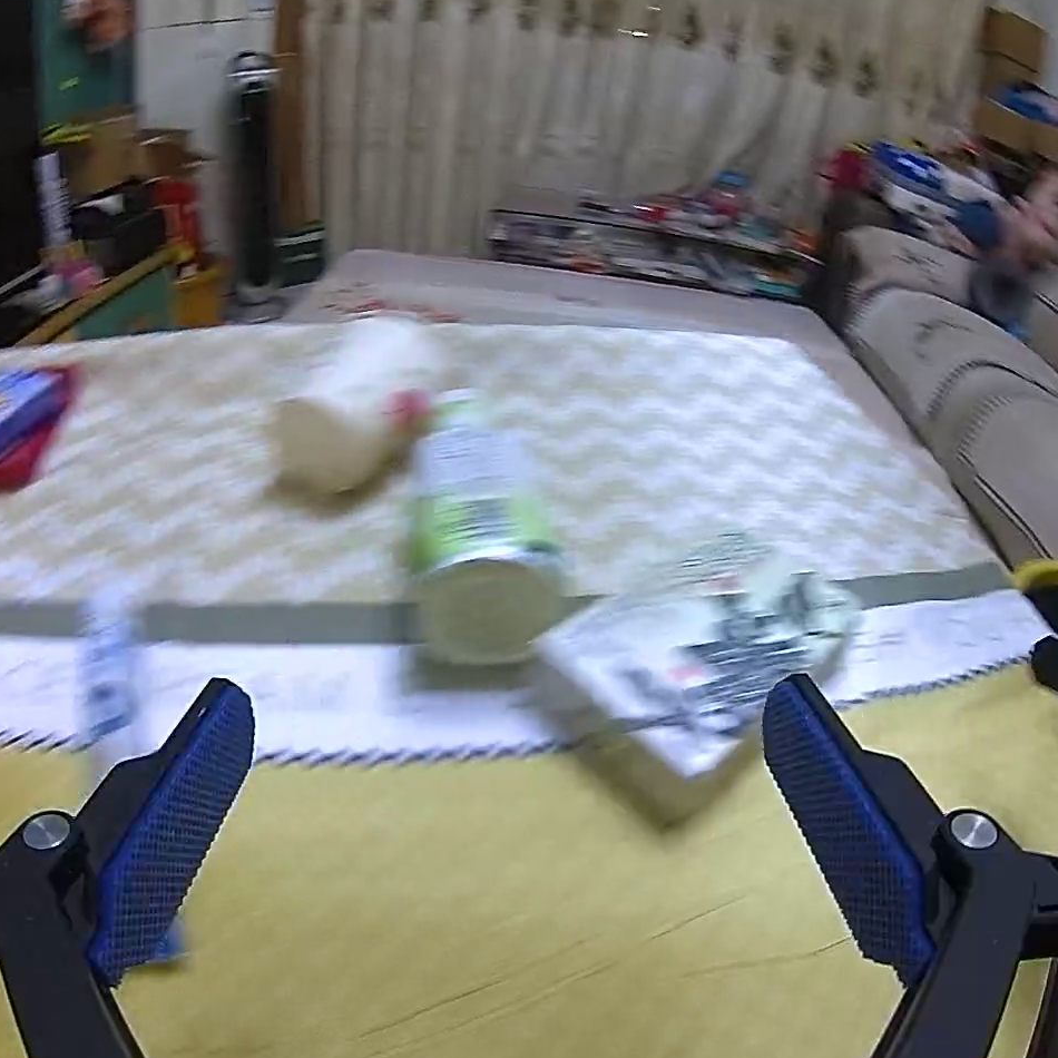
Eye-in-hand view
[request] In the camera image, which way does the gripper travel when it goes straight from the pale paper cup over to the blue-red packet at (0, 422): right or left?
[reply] left
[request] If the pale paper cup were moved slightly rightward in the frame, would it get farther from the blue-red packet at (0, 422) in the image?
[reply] yes
